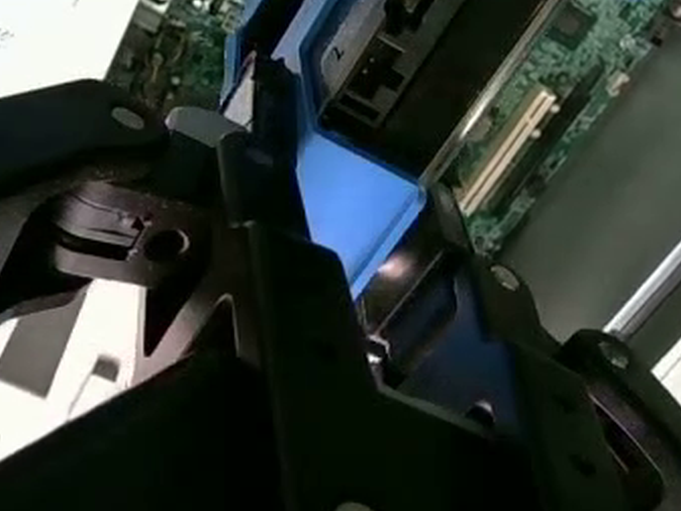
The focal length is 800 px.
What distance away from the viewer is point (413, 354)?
126 millimetres

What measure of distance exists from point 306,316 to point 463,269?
4.5 centimetres

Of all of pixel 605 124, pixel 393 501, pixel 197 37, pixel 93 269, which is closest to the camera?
pixel 393 501

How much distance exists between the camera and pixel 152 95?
439 millimetres

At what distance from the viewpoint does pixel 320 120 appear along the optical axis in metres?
0.135

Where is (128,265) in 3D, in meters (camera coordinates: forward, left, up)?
(0.106, 0.028, -0.001)

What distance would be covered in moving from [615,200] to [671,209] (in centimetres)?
5.6

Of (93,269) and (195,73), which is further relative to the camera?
(195,73)

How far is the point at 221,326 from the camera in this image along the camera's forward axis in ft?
0.304

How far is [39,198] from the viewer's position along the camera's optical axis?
0.299 feet

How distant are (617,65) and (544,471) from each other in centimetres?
40.7

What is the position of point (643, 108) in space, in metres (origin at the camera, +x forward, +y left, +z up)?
(0.430, -0.161, 0.079)

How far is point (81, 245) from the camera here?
0.102m

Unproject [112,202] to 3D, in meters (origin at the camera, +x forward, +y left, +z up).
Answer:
(0.101, 0.029, 0.007)

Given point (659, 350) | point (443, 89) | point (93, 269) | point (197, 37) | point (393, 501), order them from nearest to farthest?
point (393, 501) → point (93, 269) → point (443, 89) → point (659, 350) → point (197, 37)

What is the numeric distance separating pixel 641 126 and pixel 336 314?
1.242 feet

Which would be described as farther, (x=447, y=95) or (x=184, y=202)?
(x=447, y=95)

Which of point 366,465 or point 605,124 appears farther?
point 605,124

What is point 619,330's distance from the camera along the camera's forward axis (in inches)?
13.80

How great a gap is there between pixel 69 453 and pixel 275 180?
5.4cm

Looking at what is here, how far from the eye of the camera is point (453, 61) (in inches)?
5.25

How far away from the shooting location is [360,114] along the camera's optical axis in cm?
13.6

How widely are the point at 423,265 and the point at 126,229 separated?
0.169 feet
